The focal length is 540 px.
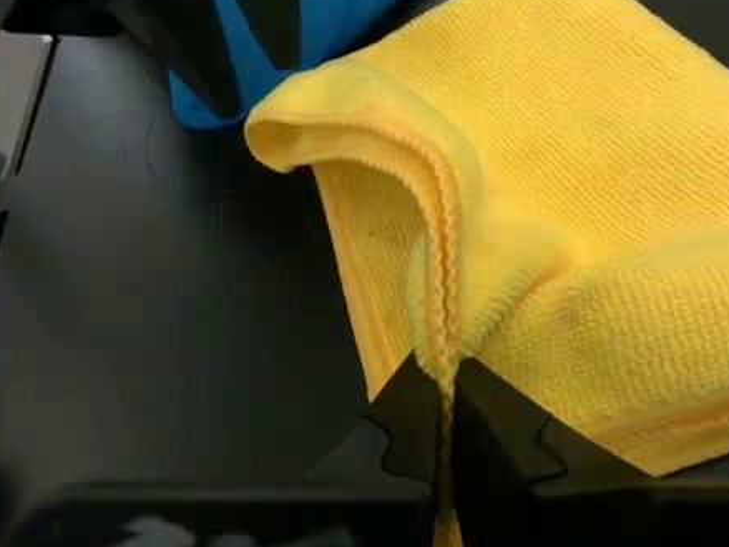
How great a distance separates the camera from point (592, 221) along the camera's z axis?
6.17 inches

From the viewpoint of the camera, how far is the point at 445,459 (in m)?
0.088

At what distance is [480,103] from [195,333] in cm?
13.2

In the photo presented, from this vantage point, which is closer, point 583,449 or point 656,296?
point 583,449

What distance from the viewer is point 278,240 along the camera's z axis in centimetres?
20.7

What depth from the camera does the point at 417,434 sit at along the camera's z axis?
0.227 feet

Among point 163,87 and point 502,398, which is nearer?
point 502,398

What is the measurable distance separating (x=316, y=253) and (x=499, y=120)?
80 mm

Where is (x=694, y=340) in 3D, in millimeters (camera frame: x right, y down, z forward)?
(74, 15, 117)

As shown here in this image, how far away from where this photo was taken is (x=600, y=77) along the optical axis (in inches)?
7.08

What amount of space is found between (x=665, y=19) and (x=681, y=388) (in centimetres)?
15.3

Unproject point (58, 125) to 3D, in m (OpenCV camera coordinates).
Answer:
(-0.166, -0.080, 0.299)

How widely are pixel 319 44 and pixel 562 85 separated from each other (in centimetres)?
11.2

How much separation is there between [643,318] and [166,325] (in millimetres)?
162

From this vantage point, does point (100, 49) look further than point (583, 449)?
Yes

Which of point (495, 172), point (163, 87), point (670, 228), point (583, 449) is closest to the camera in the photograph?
point (583, 449)

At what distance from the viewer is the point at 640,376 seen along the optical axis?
0.120 metres

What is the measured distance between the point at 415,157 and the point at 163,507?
112 millimetres

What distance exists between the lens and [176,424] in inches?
7.19

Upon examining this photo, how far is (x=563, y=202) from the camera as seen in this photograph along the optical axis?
0.537 feet

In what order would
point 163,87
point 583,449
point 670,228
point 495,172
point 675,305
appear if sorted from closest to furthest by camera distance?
1. point 583,449
2. point 675,305
3. point 670,228
4. point 495,172
5. point 163,87

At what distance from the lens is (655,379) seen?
0.387ft

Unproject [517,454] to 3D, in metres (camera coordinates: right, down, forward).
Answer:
(0.018, 0.022, 0.063)
